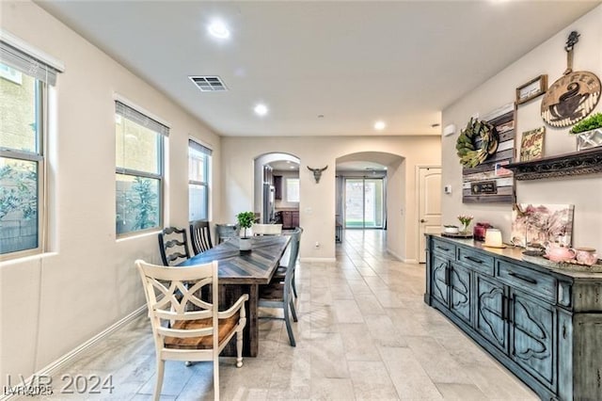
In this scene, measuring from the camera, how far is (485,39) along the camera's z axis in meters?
2.31

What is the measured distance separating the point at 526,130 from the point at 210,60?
10.2ft

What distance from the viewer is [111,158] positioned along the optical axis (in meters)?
2.66

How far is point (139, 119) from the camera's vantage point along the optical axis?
3100mm

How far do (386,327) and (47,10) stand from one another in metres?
3.96

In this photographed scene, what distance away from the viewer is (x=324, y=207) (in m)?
5.88

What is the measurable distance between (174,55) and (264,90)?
1125 mm

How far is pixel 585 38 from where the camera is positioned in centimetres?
203

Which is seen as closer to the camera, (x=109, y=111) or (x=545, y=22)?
(x=545, y=22)

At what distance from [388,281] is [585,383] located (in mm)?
2799

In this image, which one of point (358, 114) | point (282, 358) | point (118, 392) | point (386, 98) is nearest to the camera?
point (118, 392)

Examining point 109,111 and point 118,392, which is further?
point 109,111

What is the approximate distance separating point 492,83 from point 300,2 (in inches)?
96.1

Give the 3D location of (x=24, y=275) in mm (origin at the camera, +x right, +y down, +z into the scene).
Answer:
(-1874, 508, 1835)

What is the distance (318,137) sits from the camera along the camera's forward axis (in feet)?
19.2

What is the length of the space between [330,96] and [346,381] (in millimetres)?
3147

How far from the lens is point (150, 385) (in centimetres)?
193

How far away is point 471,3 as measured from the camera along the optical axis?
6.19 ft

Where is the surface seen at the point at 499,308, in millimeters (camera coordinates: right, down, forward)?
(1633, 884, 2219)

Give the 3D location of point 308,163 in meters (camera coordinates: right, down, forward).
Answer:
(0.15, -0.80, 5.86)

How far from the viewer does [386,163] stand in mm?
6711

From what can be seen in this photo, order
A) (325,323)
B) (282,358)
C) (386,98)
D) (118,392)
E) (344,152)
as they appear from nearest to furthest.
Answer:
(118,392) < (282,358) < (325,323) < (386,98) < (344,152)
